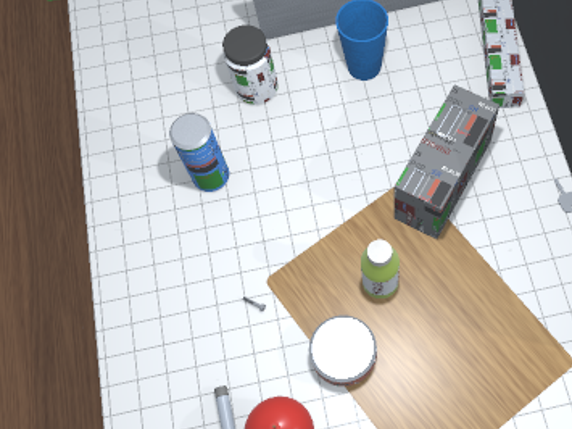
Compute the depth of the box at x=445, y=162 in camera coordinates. 98.6 centimeters.
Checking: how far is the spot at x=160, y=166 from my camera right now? 115.2 centimeters.
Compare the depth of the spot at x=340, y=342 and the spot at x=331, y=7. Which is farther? The spot at x=331, y=7.
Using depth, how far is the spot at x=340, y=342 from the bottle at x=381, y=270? 10.8 centimeters.
